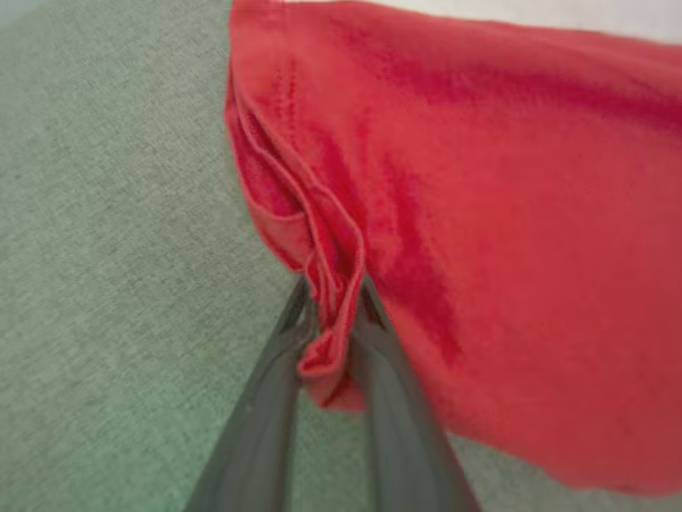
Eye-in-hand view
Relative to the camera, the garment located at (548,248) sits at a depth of four inches.
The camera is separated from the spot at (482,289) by four inches.
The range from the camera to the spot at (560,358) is four inches.
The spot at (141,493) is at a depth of four inches.
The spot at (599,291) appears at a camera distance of four inches.
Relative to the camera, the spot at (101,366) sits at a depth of four inches.
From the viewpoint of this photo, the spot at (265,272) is four inches away.
